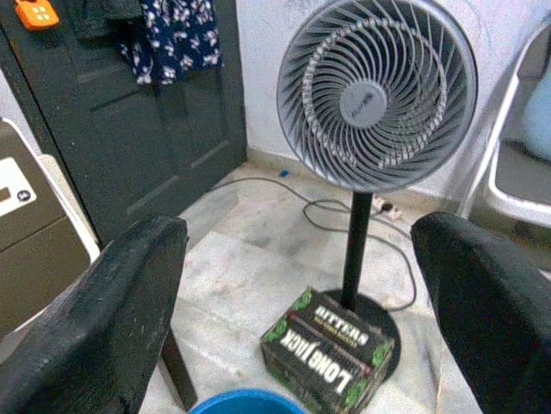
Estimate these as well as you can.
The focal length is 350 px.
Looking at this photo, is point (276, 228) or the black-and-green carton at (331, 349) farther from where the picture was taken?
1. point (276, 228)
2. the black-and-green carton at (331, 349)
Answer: 1
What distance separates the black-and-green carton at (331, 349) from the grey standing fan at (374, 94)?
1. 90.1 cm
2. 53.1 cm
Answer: 2
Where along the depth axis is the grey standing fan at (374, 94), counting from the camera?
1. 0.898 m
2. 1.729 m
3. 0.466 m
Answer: 3
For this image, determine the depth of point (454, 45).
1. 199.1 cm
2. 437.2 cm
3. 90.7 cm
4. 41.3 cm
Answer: 4
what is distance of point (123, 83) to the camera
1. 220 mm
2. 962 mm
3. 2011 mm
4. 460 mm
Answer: 2
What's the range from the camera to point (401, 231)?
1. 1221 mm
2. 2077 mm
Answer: 1
